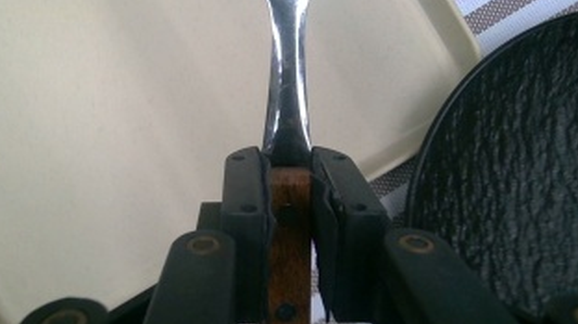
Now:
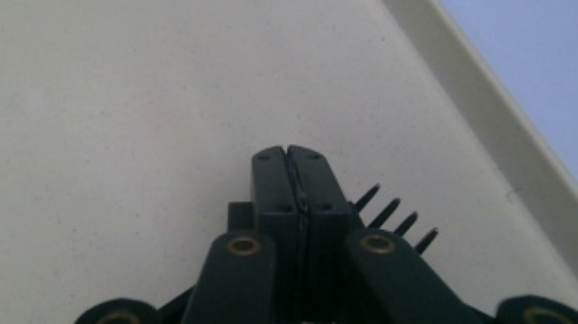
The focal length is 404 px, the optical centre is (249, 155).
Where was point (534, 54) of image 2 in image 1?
out of view
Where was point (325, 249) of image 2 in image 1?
on the gripper
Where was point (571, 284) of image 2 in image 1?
out of view
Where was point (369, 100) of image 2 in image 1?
out of view
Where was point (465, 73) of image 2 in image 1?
out of view
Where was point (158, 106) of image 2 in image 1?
out of view
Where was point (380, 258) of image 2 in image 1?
on the gripper
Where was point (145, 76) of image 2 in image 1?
out of view
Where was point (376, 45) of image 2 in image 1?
out of view
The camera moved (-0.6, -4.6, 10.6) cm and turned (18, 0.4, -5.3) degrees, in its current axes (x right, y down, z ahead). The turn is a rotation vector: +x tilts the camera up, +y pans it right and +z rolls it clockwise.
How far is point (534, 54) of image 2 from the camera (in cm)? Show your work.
Same point in image 1: out of view, so can't triangulate
Estimated depth ≈ 14.1 cm
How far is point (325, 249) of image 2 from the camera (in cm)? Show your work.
Same point in image 1: it moves with the camera, so can't triangulate
Estimated depth ≈ 7.5 cm
